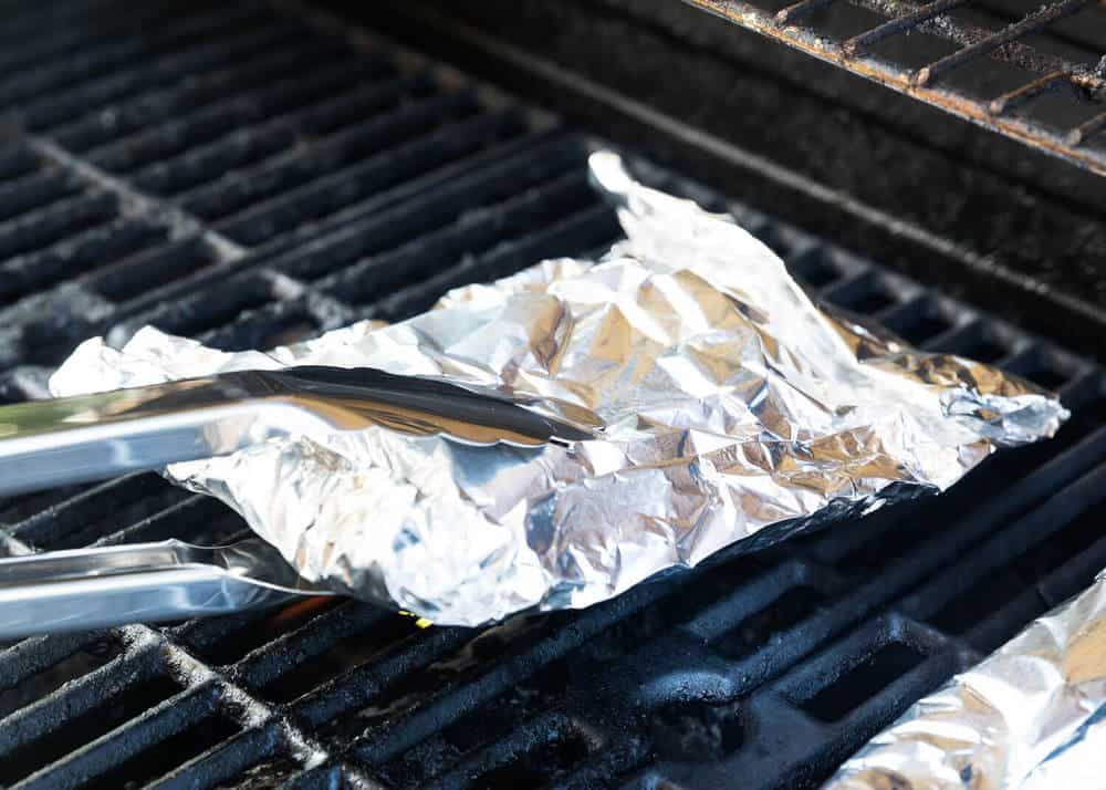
Quick one: depth of the crumpled aluminum foil @ (624,370)?
1: 43 cm 2: 20 cm 3: 63 cm 4: 30 cm
3
please estimate depth for the surface at (139,444)
1: 55 cm 2: 34 cm
1
Find which of the surface at (238,189) and the surface at (591,519) lies farther from the camera.
1: the surface at (238,189) 2: the surface at (591,519)
1
Distance of the surface at (217,292) from the lens?
1: 77 cm 2: 41 cm
1
Report the point-to-point distance between the surface at (139,444) and the crumpled aluminum foil @ (624,370).
1: 7 cm 2: 14 cm 3: 10 cm 4: 5 cm
2
